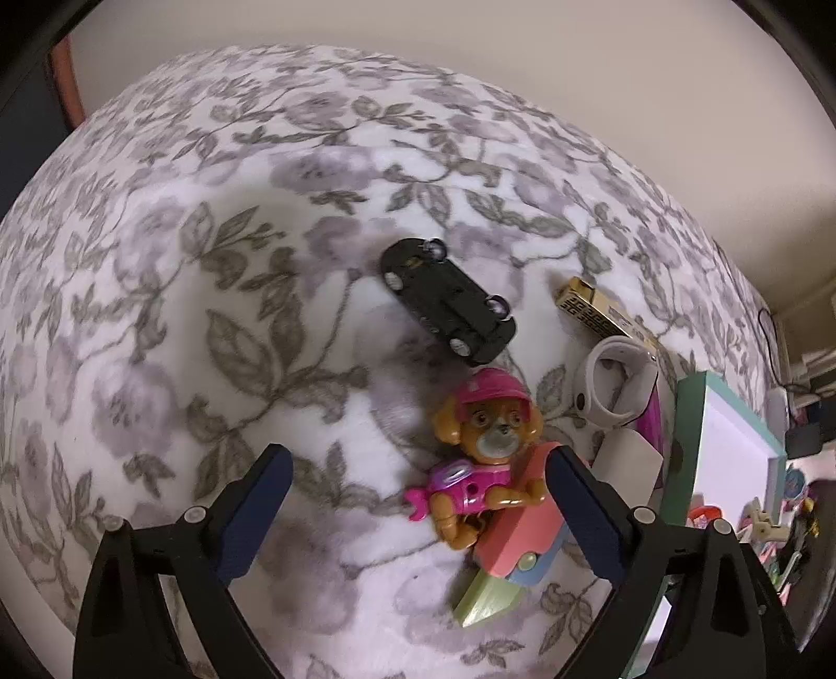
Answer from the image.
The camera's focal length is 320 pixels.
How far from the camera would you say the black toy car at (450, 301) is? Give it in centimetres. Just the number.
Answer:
14.6
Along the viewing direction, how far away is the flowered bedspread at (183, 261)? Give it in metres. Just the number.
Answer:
0.153
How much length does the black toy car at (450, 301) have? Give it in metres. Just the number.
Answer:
0.076
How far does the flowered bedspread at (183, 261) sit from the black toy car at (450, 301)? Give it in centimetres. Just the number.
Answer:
16.2
